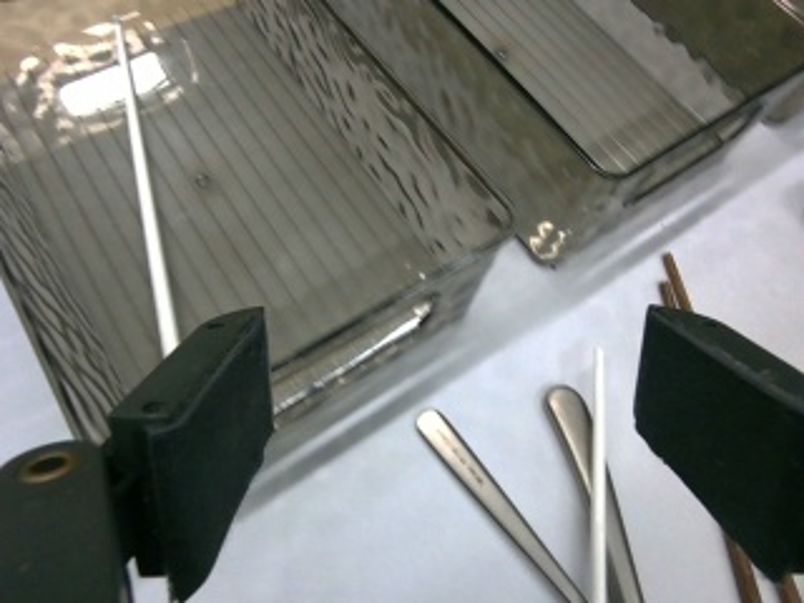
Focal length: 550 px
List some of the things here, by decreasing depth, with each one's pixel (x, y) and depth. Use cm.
- white plastic straw: [599, 415]; 24.5 cm
- metal cutlery handle: [566, 408]; 24.2 cm
- white plastic straw: [164, 310]; 24.0 cm
- metal cutlery handle: [438, 433]; 23.5 cm

